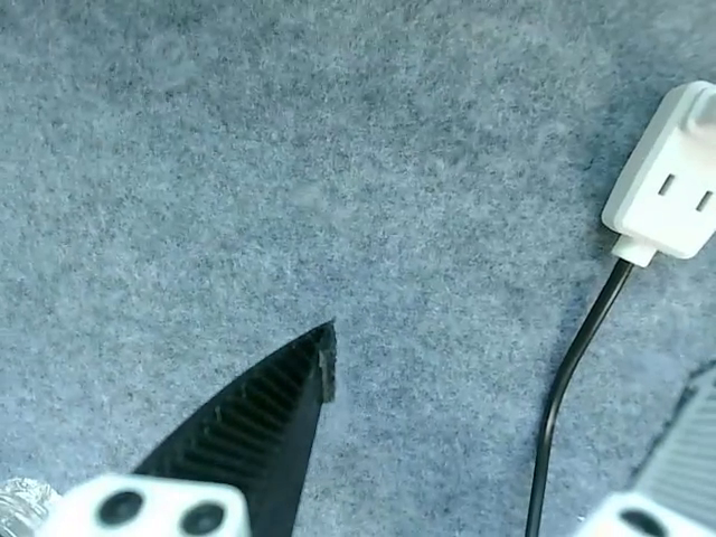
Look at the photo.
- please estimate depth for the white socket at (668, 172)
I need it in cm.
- around 15.3 centimeters
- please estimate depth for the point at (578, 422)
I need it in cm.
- around 19.6 centimeters
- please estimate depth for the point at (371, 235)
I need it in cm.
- around 19.3 centimeters
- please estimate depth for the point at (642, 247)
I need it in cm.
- around 16.4 centimeters
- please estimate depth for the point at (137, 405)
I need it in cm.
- around 22.7 centimeters
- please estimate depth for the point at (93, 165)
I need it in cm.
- around 20.4 centimeters
